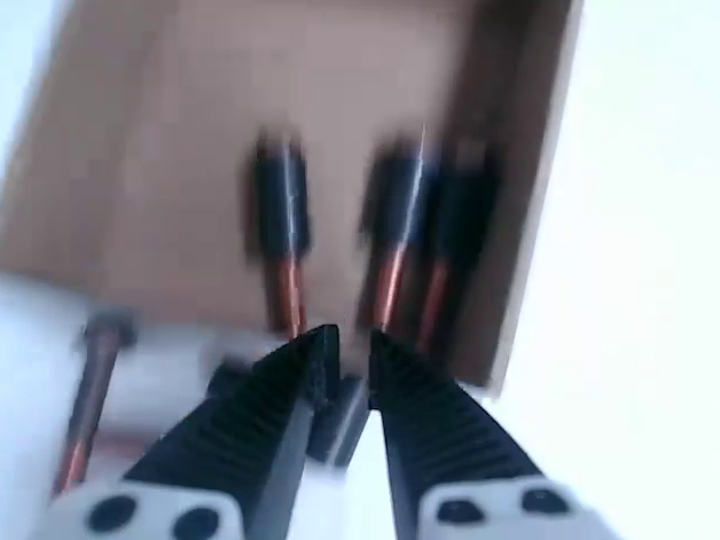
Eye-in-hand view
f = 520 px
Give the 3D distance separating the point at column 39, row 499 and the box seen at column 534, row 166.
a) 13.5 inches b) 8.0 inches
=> b) 8.0 inches
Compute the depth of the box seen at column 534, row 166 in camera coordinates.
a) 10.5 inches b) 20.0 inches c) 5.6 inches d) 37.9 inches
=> c) 5.6 inches
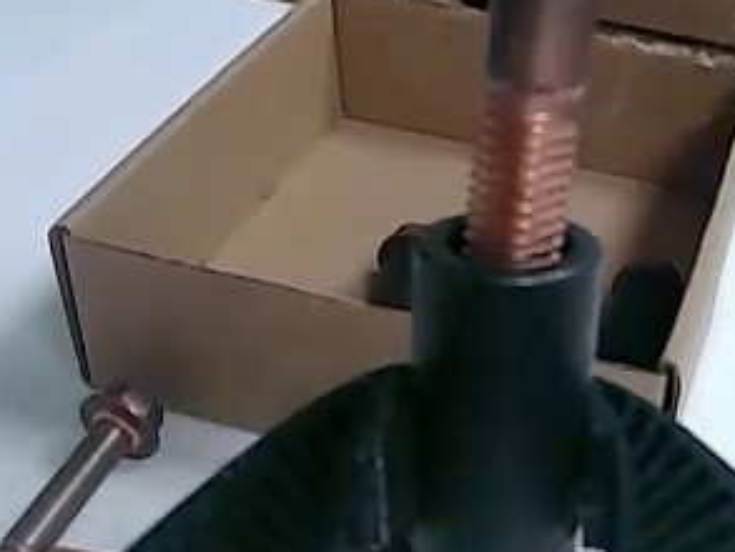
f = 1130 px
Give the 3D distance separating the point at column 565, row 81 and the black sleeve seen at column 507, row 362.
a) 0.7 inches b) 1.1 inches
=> b) 1.1 inches
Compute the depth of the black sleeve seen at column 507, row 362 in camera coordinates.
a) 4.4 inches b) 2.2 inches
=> a) 4.4 inches
